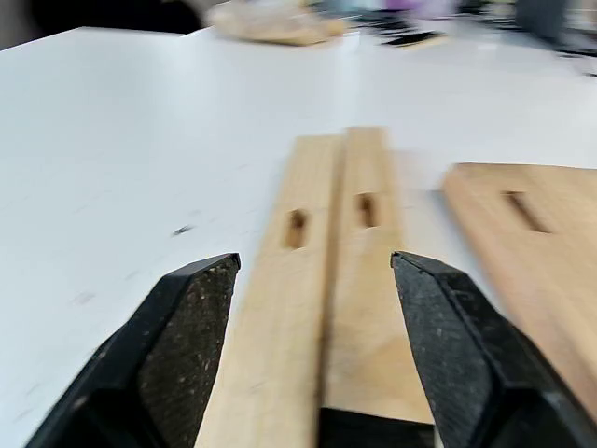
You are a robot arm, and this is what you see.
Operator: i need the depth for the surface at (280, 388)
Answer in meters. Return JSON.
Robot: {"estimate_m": 0.102}
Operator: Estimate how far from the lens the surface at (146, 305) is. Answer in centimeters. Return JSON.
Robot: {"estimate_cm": 6.2}
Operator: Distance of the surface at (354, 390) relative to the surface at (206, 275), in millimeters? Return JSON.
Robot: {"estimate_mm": 67}
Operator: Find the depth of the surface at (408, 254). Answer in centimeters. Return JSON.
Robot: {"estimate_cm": 9.4}
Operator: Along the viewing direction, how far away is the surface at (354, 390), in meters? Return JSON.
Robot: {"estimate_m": 0.101}
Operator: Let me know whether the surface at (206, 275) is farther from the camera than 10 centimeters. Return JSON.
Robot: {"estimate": false}
